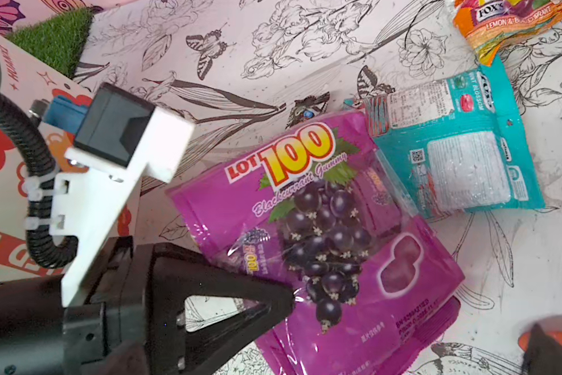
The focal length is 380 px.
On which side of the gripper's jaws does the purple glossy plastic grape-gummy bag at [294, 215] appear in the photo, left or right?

left

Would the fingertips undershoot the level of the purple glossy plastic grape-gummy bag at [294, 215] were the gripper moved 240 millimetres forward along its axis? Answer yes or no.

no

